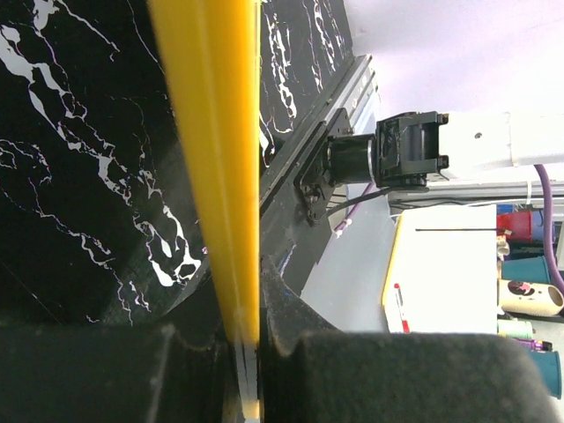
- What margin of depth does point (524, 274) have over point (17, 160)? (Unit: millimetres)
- 2683 millimetres
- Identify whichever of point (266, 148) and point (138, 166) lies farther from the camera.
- point (266, 148)
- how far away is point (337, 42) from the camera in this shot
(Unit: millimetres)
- 573 millimetres
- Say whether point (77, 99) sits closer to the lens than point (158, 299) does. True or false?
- true
